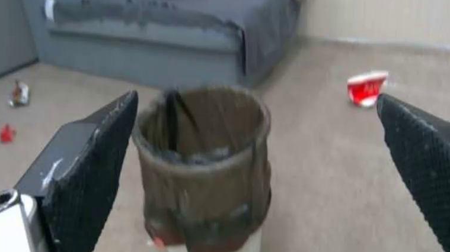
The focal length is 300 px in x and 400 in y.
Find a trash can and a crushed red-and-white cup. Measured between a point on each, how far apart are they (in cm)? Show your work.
Trash can: at (200, 139), depth ~ 67.3 cm
Crushed red-and-white cup: at (366, 86), depth ~ 105.3 cm
Gap across the image ~ 56.9 cm
Depth gap = 105.3 - 67.3 = 38.0 cm
Total distance = sqrt(gap across the image**2 + depth gap**2) = sqrt(56.9**2 + 38.0**2) = 68.4 cm
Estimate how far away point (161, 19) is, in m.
1.178
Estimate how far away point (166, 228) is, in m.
0.488
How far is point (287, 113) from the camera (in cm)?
108.2
